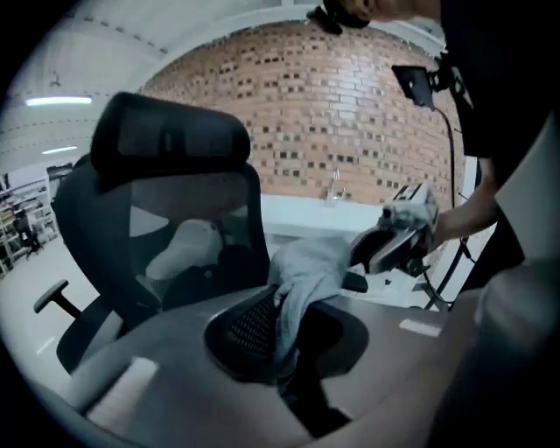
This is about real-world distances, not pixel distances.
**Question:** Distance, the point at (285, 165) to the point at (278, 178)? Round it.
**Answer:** Straight line: 10 cm.

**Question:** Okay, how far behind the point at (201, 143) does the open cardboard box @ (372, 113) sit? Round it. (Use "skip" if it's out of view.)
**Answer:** skip

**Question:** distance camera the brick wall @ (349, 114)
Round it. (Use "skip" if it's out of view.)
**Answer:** Close to 69 cm.

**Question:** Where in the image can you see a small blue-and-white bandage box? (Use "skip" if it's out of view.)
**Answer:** skip

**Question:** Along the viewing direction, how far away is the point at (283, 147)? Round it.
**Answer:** Its depth is about 86 cm.

